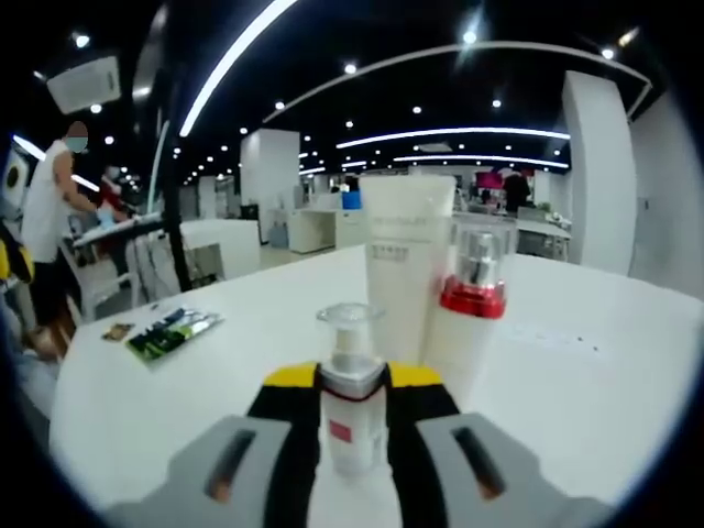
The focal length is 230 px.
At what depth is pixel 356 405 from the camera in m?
0.090

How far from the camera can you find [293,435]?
0.054m

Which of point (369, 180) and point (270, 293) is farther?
point (270, 293)

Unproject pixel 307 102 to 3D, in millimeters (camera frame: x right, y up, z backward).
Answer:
(-820, 2808, -3311)

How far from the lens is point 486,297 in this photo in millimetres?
99

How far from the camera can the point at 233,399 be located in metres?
0.171

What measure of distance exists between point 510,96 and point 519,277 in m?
3.726

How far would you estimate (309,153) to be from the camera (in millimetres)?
5045

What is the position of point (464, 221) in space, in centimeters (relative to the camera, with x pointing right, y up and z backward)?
(5.8, 2.1, -10.9)

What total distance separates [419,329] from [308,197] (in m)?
4.051

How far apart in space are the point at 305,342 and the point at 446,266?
0.218 meters

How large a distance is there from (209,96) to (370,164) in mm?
4168

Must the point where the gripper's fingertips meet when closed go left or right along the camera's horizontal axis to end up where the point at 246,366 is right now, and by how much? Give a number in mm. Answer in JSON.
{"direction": "left", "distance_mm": 133}

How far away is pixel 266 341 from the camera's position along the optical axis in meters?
0.275

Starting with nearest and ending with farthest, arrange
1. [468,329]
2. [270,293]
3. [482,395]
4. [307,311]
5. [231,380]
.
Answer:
[468,329], [482,395], [231,380], [307,311], [270,293]

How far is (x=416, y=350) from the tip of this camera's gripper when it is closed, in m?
0.029

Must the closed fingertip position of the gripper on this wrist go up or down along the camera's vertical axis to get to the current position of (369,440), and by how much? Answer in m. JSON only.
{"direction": "down", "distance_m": 0.041}

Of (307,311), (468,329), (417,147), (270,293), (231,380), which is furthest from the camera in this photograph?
(417,147)

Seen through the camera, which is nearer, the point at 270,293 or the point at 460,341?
the point at 460,341

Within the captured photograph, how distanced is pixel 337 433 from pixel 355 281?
0.400 metres

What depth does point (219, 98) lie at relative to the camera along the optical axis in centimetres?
249.7

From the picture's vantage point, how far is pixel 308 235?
3.671 m

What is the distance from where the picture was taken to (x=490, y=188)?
12.232 ft

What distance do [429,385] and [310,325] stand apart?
0.856 feet

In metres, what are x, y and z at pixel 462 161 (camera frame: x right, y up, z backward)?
(2.749, 2.549, -4.979)

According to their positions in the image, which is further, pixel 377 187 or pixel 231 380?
pixel 231 380

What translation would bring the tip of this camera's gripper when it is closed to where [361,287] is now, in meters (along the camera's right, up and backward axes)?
(0.003, 0.004, -0.328)
